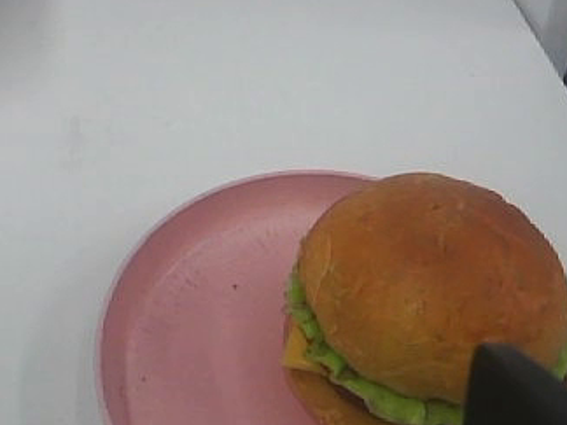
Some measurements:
Judging by depth only, is the round pink plate @ column 203, row 378 nearer to the viewer than pixel column 454, row 369? Answer yes or no. Answer: No.
For this image, determine the depth of the burger @ column 431, row 299. [mm] Answer: 329
Check whether the distance from the camera to pixel column 284, row 172 exceeds 330 mm. Answer yes or no. Answer: Yes.
Which object, pixel column 445, row 273 or pixel column 417, row 97, has more distance to the camera? Answer: pixel column 417, row 97
quick q: pixel column 543, row 63 under 900 mm from the cam? Answer yes or no. Answer: Yes.
How distant is pixel column 284, row 172 from the burger @ column 431, row 299? [mm] Answer: 152
Find the distance between pixel column 546, row 221 and the camera. [mm] Answer: 483
distance from camera to pixel column 413, row 114? [mm] Answer: 532
